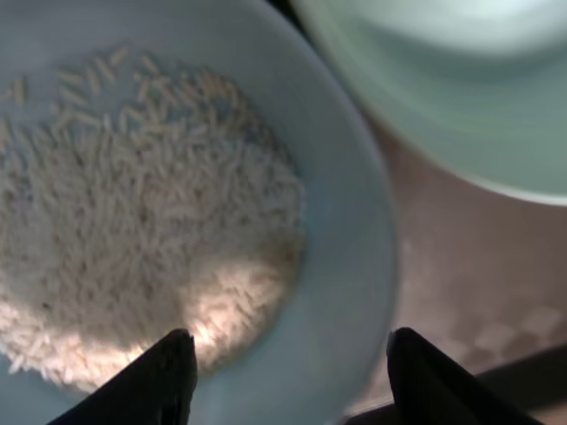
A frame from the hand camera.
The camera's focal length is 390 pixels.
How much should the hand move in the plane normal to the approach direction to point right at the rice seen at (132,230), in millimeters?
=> In the gripper's frame, pointing the fingers straight at the rice seen at (132,230) calls for a shift of 43 mm to the left and 20 mm up.
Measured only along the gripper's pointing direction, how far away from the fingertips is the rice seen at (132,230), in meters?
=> The along-axis distance from the fingertips to the rice seen at (132,230) works out to 0.024 m.
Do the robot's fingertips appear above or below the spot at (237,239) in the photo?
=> In the photo, the robot's fingertips are below the spot at (237,239).
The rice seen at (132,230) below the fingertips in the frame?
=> No.
